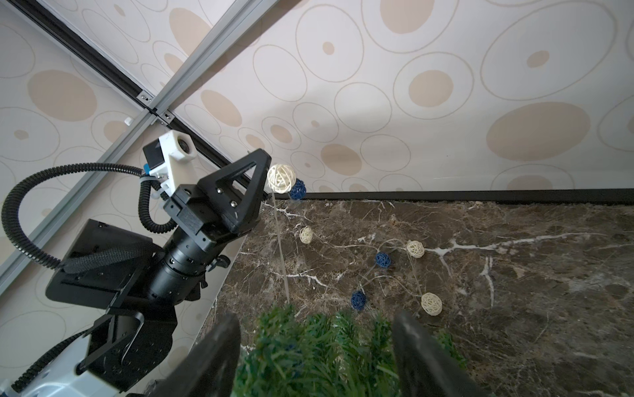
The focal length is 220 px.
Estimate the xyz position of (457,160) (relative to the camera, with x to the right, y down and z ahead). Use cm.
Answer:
(25.9, -6.2, 40.5)

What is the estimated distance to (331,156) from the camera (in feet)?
1.783

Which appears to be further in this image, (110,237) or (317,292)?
(317,292)

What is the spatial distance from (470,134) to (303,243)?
426 mm

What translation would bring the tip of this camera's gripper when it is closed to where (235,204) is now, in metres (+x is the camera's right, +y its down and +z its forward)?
(-0.088, -0.043, 0.148)

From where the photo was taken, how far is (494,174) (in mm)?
394

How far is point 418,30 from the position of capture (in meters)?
0.267

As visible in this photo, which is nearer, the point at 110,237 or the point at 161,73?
the point at 110,237

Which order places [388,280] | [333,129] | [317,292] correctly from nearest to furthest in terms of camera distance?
[388,280] → [333,129] → [317,292]

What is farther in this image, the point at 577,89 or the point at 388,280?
the point at 388,280

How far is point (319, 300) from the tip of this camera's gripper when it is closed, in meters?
0.420

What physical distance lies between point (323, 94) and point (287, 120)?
0.403ft

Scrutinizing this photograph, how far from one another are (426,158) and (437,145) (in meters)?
0.038

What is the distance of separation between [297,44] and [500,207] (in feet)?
1.365

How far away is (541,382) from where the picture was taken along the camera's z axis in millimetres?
260

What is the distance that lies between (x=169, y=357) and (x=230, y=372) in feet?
2.634

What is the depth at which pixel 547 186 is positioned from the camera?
1.198ft

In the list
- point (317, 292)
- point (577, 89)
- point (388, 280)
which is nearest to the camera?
point (577, 89)

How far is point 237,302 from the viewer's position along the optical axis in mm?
628

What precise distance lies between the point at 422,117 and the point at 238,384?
0.398 meters

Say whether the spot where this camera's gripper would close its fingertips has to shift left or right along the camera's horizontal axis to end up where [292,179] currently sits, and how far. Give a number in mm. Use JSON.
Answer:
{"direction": "left", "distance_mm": 26}

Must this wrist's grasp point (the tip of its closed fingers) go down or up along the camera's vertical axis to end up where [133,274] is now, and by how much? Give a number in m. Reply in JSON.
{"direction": "down", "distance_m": 0.022}

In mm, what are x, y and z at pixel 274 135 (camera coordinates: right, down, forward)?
(-104, -145, 557)

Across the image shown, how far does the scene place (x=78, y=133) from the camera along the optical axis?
0.526 meters

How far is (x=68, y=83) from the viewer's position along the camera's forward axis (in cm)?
51.5

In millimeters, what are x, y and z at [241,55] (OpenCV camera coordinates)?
(-132, -233, 390)

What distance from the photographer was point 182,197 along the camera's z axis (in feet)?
0.722
